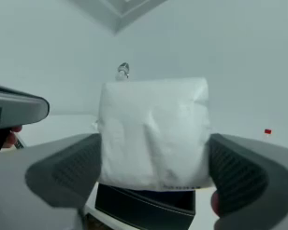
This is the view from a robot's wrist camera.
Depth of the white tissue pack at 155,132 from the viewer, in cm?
Approximately 9.4 cm.
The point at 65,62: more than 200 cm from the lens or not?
No.
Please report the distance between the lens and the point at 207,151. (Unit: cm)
Approximately 9.1 cm.
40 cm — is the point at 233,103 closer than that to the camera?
No.
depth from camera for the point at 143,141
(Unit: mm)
Approximately 96 mm.
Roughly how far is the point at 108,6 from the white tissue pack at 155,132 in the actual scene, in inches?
Approximately 47.1 in.
